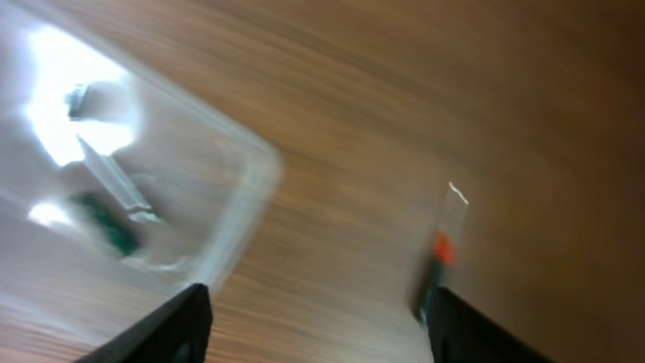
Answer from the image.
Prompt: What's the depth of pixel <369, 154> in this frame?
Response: About 0.336m

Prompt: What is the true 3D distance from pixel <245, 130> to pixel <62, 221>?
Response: About 0.191m

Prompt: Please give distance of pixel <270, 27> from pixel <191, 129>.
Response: About 0.122m

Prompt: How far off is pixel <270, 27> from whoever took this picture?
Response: About 0.309m

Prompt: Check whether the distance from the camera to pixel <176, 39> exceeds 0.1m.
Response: Yep

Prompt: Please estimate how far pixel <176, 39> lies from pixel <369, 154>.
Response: About 0.213m

